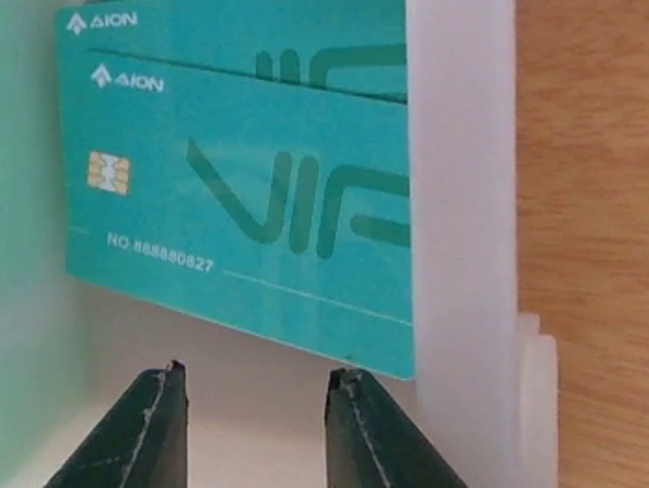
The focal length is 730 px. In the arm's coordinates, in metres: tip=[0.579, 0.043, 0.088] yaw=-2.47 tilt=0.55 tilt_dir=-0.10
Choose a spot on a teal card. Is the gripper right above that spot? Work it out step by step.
Teal card: at (241, 203)
Where the gripper would land: (362, 300)
Offset right in the picture ≈ -0.026 m
Offset up in the picture ≈ 0.018 m
Picture right, in the arm's axes = (cos(yaw), sin(yaw)) = (cos(-2.47), sin(-2.47)) = (-0.783, -0.622)
Picture up, in the arm's axes = (-sin(yaw), cos(yaw)) = (0.622, -0.783)
Move = offset right × picture right + offset up × picture up = -0.026 × (-0.783, -0.622) + 0.018 × (0.622, -0.783) = (0.032, 0.002) m
Target = tip + move = (0.579, 0.043) + (0.032, 0.002) = (0.611, 0.045) m
Distance to move = √(0.032² + 0.002²) = 0.032 m
Lined up (within 0.02 m)? 0.032 ≥ 0.02, so no
